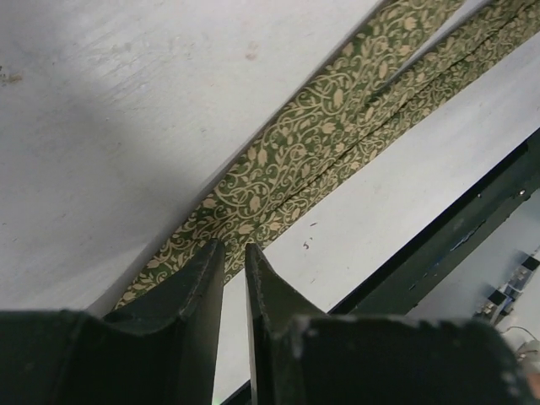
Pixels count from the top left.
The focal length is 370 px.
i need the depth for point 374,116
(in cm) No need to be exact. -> 19 centimeters
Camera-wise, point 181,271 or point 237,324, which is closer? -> point 181,271
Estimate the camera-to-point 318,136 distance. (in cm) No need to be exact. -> 17 centimeters
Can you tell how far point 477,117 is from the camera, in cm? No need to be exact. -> 28 centimeters
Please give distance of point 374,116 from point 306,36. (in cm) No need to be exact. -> 6 centimeters
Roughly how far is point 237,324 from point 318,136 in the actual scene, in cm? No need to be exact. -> 13 centimeters
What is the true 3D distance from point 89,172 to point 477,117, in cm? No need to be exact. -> 28 centimeters
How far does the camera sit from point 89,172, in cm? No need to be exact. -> 12 centimeters
